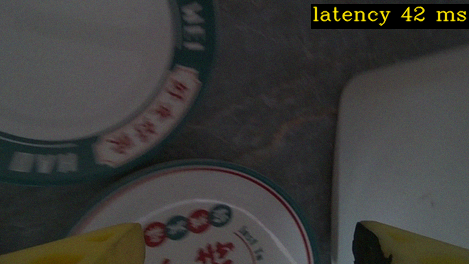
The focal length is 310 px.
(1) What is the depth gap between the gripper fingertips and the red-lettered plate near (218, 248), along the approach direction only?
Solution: 8 centimeters
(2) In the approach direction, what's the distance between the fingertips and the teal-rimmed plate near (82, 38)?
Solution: 11 centimeters
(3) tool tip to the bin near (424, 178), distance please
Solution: 11 centimeters
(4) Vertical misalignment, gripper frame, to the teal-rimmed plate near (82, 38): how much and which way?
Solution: 4 centimeters up
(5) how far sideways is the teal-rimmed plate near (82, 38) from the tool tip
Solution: 10 centimeters to the left
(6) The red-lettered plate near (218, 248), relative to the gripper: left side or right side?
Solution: left
